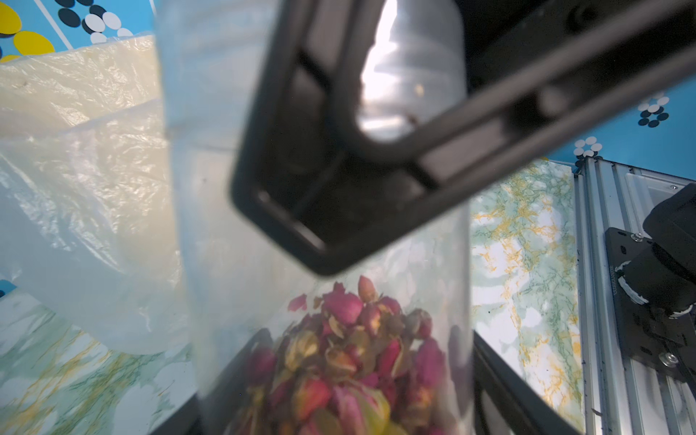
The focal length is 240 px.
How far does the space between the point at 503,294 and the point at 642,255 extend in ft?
0.603

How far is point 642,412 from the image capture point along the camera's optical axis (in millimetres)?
246

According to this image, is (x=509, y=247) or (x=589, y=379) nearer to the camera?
(x=589, y=379)

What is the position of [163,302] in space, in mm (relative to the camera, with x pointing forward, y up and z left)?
(147, -56, 119)

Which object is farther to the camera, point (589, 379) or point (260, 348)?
point (589, 379)

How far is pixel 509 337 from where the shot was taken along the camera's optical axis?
29.7cm

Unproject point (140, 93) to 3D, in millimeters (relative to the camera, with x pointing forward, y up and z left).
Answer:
(267, 114, 242)

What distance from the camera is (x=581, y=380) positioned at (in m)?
0.265

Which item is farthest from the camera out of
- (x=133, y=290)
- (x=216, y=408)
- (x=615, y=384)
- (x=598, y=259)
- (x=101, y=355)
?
(x=598, y=259)

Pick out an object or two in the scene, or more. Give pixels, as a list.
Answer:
- moldy dried flower tea (350, 358)

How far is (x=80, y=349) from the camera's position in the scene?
297 millimetres

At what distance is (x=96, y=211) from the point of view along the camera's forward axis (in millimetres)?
117

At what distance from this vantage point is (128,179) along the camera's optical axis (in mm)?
121

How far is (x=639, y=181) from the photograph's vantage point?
19.50 inches

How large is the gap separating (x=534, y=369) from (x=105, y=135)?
0.410 m

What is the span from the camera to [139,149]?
0.404 feet

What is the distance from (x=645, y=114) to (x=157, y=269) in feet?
2.615

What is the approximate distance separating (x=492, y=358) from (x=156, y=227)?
164 mm
